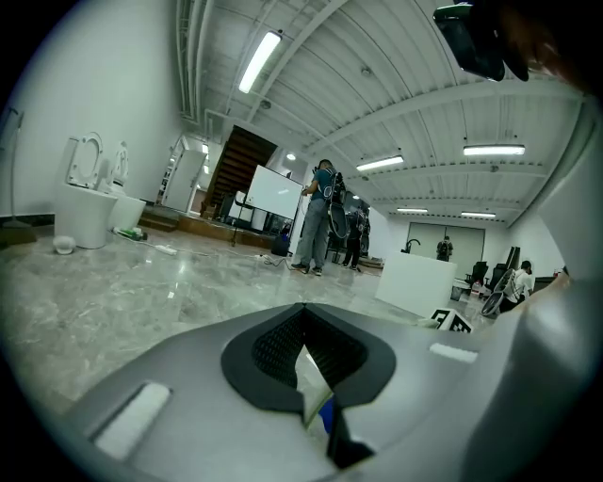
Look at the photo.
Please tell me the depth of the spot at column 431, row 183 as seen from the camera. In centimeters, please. 311.4cm
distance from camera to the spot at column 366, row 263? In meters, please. 5.481m
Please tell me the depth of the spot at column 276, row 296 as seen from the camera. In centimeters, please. 95.3cm
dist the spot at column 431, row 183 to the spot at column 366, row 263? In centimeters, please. 370.0cm
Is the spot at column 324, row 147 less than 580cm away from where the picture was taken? yes
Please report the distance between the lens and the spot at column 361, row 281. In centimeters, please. 212.9cm
